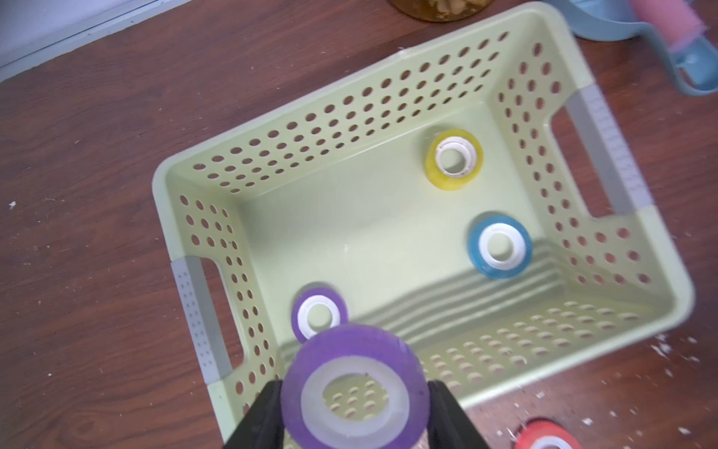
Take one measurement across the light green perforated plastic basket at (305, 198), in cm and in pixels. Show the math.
Real size ≈ 30.0 cm
Endpoints: (188, 322), (630, 153)
Size in pixels = sqrt((630 - 188)^2 + (322 - 153)^2) = 473 px
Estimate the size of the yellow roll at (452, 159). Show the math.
Real size ≈ 4.9 cm
Endpoints: (429, 149), (478, 171)
Size in pixels = sqrt((478 - 429)^2 + (171 - 149)^2) = 54 px
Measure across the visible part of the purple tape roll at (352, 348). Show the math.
Real size ≈ 4.6 cm
Endpoints: (282, 386), (427, 386)
Size in pixels = 427 - 282 = 145 px
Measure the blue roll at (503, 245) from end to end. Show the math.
Real size ≈ 5.8 cm
Endpoints: (471, 259), (529, 235)
Size in pixels = sqrt((529 - 471)^2 + (259 - 235)^2) = 63 px
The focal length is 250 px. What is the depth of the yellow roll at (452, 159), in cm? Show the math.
Depth = focal length * real size / size in pixels = 250 * 4.9 / 54 = 22.7 cm
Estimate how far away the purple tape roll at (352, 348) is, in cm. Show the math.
Depth = focal length * real size / size in pixels = 250 * 4.6 / 145 = 7.9 cm
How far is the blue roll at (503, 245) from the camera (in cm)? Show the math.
Depth = focal length * real size / size in pixels = 250 * 5.8 / 63 = 23.0 cm
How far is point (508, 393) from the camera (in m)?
0.228
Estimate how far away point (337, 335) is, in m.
0.083
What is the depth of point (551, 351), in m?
0.158
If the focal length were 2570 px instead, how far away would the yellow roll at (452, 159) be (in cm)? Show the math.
Depth = focal length * real size / size in pixels = 2570 * 4.9 / 54 = 233.2 cm
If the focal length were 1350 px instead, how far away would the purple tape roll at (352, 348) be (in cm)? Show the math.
Depth = focal length * real size / size in pixels = 1350 * 4.6 / 145 = 42.8 cm
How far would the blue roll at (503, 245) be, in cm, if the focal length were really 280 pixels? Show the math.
Depth = focal length * real size / size in pixels = 280 * 5.8 / 63 = 25.8 cm
